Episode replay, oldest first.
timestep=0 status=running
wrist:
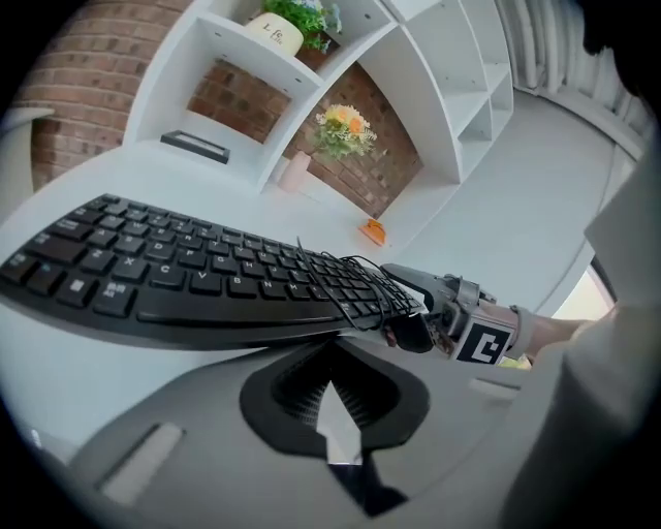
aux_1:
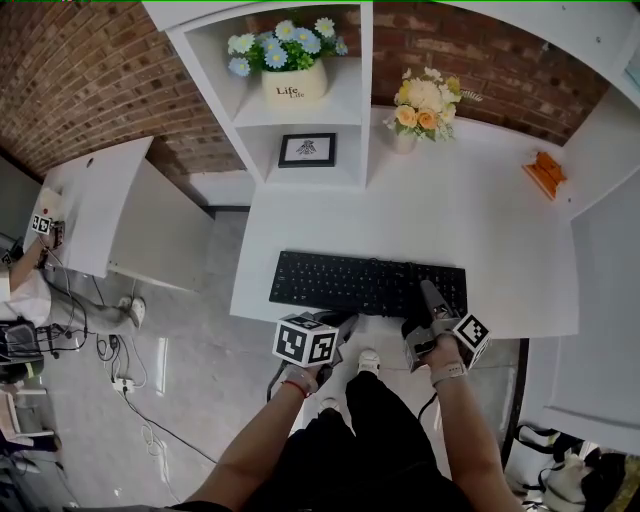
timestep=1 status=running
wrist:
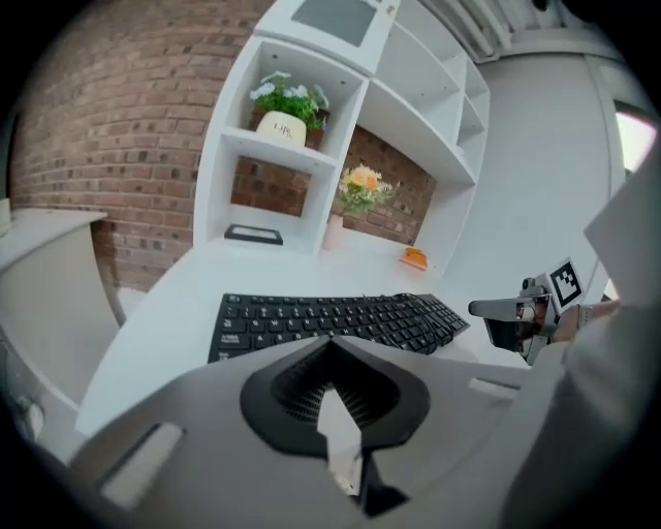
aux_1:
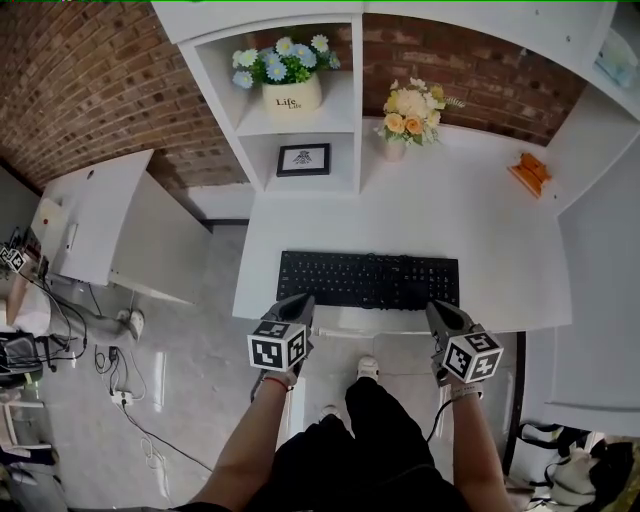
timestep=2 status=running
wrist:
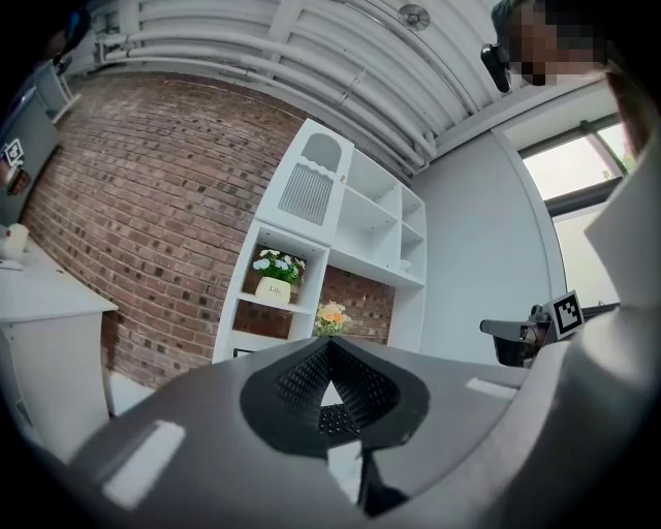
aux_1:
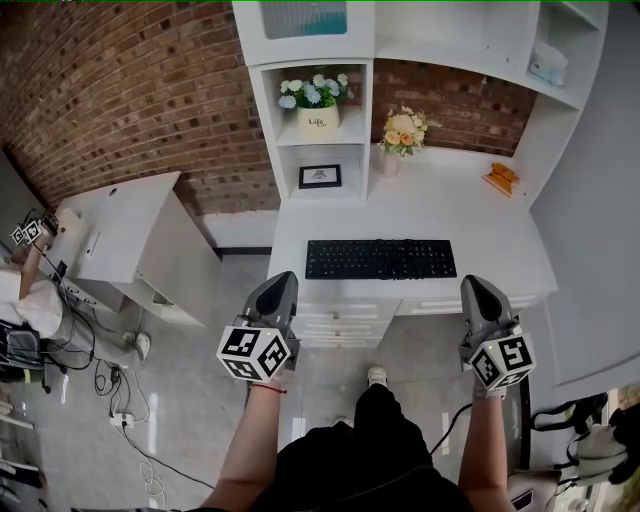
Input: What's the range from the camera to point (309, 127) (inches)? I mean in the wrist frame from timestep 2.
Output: 25.6 in
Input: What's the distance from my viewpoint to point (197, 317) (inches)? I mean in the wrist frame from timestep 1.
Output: 5.6 in
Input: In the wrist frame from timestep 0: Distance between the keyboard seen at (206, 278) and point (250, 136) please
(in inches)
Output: 22.8 in
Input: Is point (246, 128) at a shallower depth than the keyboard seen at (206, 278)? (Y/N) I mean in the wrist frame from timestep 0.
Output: N
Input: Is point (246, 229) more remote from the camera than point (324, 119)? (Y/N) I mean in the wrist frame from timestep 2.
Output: N
